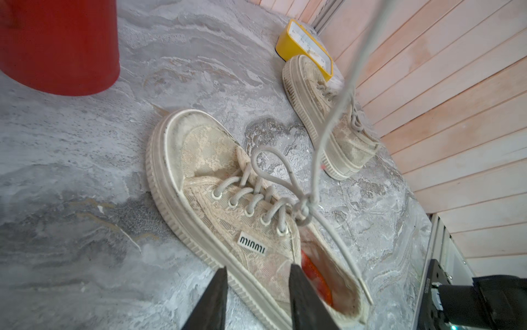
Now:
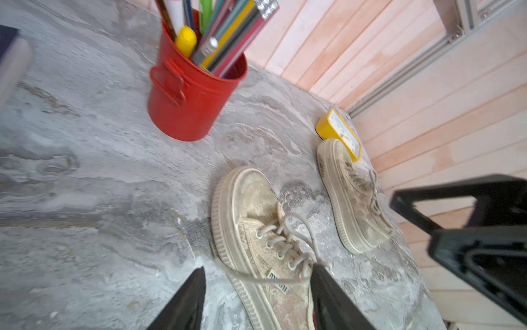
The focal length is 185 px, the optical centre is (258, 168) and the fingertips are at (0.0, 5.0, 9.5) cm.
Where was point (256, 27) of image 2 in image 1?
out of view
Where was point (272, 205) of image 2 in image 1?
[231, 152]
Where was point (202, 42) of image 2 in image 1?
out of view
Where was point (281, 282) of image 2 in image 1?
[256, 244]
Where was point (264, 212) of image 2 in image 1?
[222, 164]
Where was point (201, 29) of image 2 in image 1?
out of view
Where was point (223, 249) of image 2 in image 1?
[176, 226]
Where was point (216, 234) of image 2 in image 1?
[162, 210]
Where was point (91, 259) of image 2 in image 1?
out of view
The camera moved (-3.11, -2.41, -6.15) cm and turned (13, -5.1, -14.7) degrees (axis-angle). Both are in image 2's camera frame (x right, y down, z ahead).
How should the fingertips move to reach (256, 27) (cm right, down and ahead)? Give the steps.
Match in image 1: out of view, so can't triangulate
Estimated depth ≈ 17.2 cm
Right of the camera ≈ -0.2 cm
Down from the camera ≈ -12.3 cm
Offset = (right, down, depth) - fingertips = (-0.2, -12.3, 17.2) - (0.0, 5.0, 9.5) = (-0.2, -17.3, 7.7) cm
Is that point where the fingertips would close? no
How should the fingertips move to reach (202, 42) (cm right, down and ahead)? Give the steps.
Match in image 1: out of view, so can't triangulate
Estimated depth ≈ 17.9 cm
Right of the camera ≈ -5.5 cm
Down from the camera ≈ -11.4 cm
Offset = (right, down, depth) - fingertips = (-5.5, -11.4, 17.9) - (0.0, 5.0, 9.5) = (-5.5, -16.4, 8.4) cm
Is that point where the fingertips would close? no
